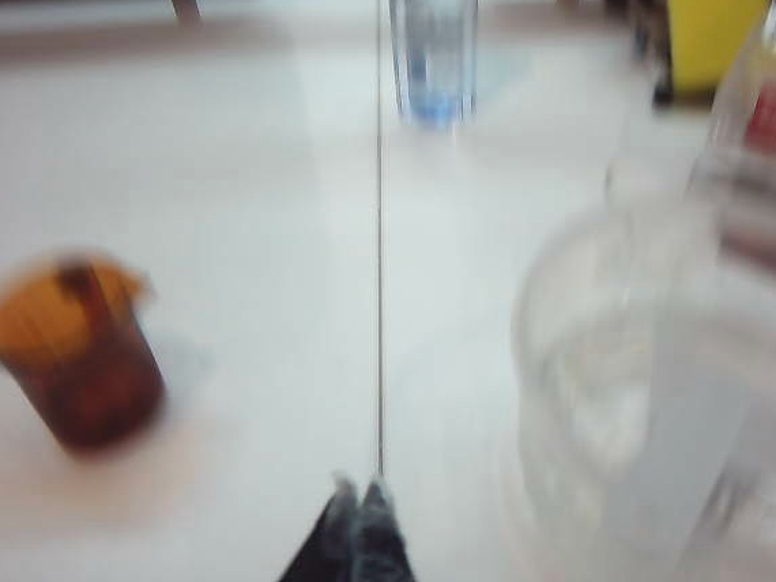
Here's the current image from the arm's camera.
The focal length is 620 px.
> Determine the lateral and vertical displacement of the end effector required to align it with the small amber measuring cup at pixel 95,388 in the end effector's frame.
It's 126 millimetres to the left and 97 millimetres down in the gripper's frame.
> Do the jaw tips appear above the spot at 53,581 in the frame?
Yes.
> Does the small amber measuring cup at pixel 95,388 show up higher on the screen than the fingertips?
Yes.
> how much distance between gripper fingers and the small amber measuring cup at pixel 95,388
Distance is 200 millimetres.
